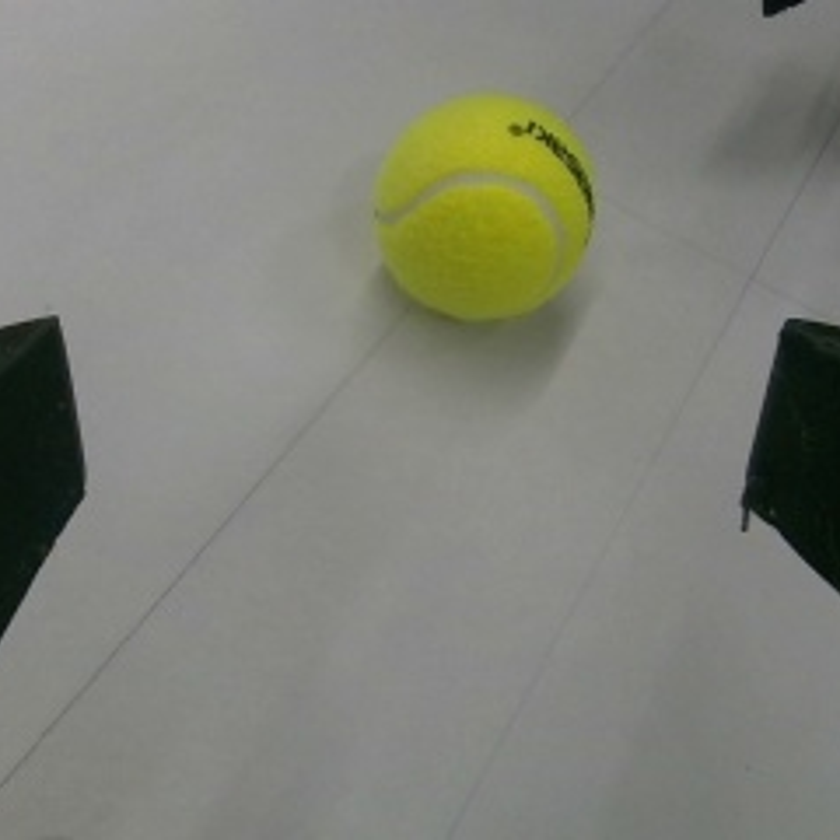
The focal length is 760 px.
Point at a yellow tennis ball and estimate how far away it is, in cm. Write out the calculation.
Location: (484, 197)
Opposite edges: (484, 96), (484, 320)
Apparent size = 320 - 96 = 224 px
Real size ≈ 6.3 cm
Depth = focal length × real size / apparent size = 760 × 6.3 / 224 = 21.4 cm
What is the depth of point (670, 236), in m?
0.286
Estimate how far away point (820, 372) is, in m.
0.082
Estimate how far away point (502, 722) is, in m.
0.193
